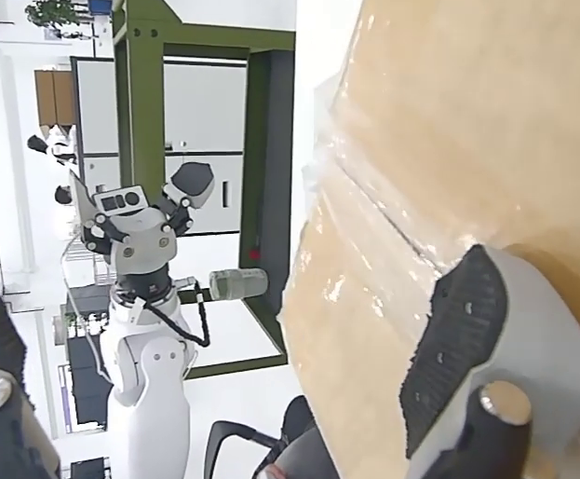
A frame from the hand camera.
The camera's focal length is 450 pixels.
The nearer to the camera, of the surface at column 417, row 377 and the surface at column 301, row 302, is the surface at column 417, row 377.
Between the surface at column 259, row 121 and the surface at column 499, row 175, the more distant from the lens is the surface at column 259, row 121.
The Euclidean distance from the surface at column 124, row 300 to the surface at column 36, row 316 measures six thousand three hundred twenty-two millimetres.
